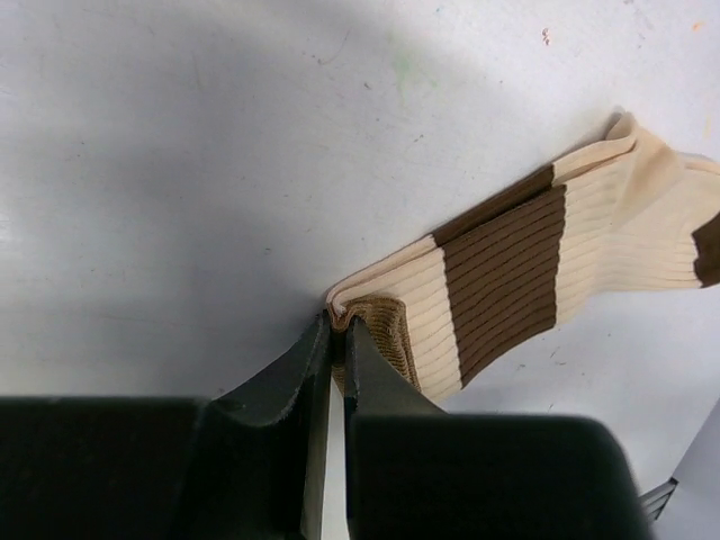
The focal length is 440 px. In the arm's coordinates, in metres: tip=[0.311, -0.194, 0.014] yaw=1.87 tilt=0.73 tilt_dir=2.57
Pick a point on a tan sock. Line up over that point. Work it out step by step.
Tan sock: at (619, 216)
Spot straight below the gripper: (330, 316)
Error right in the picture ≈ 0.157 m
Error up in the picture ≈ 0.013 m
Picture right, in the arm's axes = (cos(yaw), sin(yaw)) = (cos(1.87), sin(1.87)) = (-0.295, 0.956)
Picture up, in the arm's axes = (-sin(yaw), cos(yaw)) = (-0.956, -0.295)
Move = error right × picture right + error up × picture up = 0.157 × (-0.295, 0.956) + 0.013 × (-0.956, -0.295) = (-0.059, 0.146) m
Goal = tip + move = (0.311, -0.194) + (-0.059, 0.146) = (0.252, -0.048) m
Distance to move = √((-0.059)² + 0.146²) = 0.157 m
Lined up before the move (within 0.02 m)? 0.157 ≥ 0.02, so no
